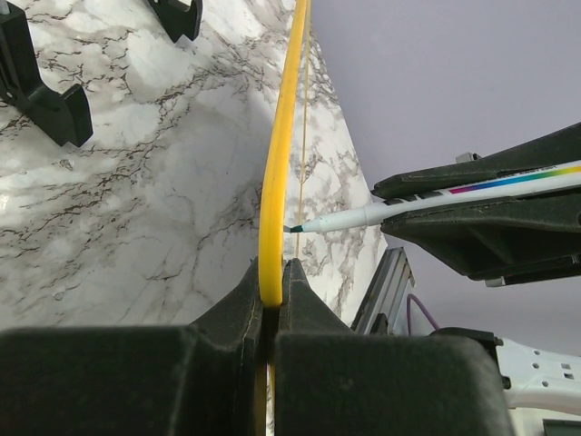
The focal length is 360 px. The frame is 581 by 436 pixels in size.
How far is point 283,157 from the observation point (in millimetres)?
95

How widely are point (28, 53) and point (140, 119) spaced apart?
0.085m

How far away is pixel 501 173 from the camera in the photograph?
5.82 inches

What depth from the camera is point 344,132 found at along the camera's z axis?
0.595 meters

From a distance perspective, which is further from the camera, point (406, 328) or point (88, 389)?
point (406, 328)

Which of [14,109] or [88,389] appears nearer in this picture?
[88,389]

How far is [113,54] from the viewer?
23.2cm

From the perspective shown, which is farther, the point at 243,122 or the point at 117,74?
the point at 243,122

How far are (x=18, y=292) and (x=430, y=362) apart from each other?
0.620 feet

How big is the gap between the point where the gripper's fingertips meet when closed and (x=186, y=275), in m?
0.118

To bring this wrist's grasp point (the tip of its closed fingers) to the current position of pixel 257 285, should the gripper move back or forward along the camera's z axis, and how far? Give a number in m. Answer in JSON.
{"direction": "back", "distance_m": 0.043}

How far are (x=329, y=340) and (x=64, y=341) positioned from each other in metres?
0.024

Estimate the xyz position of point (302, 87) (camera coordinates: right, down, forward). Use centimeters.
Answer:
(1.4, -18.4, 48.6)

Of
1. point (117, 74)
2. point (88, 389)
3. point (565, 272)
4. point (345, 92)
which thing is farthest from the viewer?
point (345, 92)

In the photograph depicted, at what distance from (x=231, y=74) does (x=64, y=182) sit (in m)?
0.209

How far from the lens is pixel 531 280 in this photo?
0.182m

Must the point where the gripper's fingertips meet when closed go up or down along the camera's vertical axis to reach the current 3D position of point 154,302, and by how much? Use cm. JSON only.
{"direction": "down", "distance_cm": 3.1}

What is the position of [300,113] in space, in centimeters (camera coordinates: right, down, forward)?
(1.0, -14.2, 46.3)

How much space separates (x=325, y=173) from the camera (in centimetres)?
48.8

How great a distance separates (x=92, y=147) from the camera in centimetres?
20.5

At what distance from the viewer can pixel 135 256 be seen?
214 mm

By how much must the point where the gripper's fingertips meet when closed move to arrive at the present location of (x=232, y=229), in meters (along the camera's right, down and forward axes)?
(-0.044, -0.013, 0.148)

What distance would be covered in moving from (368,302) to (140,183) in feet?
1.269

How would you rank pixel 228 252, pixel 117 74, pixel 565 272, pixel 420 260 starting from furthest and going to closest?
1. pixel 420 260
2. pixel 228 252
3. pixel 117 74
4. pixel 565 272

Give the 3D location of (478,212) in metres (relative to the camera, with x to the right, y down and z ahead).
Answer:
(0.075, -0.004, 0.142)

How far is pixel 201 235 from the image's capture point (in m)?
0.265
